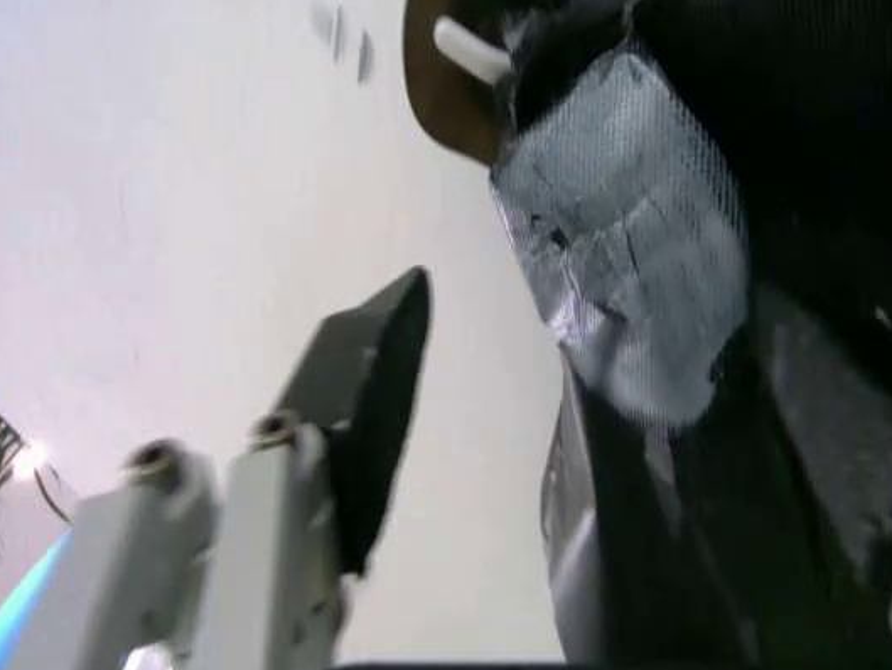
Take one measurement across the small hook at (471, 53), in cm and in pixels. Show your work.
Actual size ≈ 2.0 cm
Edge pixels: (434, 31), (505, 74)
Apparent size = √((505 - 434)² + (74 - 31)²) = 83 px
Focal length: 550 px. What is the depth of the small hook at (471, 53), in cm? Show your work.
Depth = focal length · actual size / apparent size = 550 · 2.0 / 83 = 13.3 cm
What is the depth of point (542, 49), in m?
0.134
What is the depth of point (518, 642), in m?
0.355
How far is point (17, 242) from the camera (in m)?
0.472
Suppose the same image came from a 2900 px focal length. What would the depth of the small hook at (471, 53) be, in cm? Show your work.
Depth = focal length · actual size / apparent size = 2900 · 2.0 / 83 = 69.9 cm
